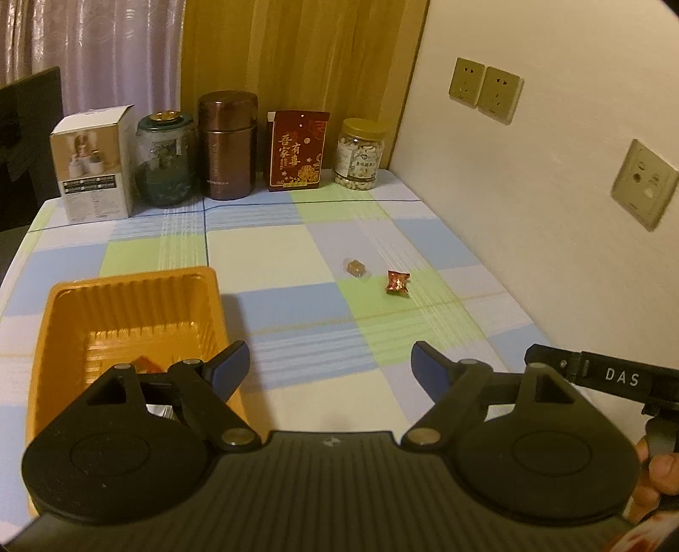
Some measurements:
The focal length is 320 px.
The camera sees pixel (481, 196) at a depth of 53 centimeters.
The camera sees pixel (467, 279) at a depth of 50 centimeters.
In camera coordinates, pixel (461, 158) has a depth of 56 centimeters.
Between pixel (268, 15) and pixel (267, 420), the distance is 65 centimeters.
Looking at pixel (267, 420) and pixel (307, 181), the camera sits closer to pixel (267, 420).
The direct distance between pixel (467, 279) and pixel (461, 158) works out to 24 centimeters.
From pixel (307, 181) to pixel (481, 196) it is 34 centimeters.
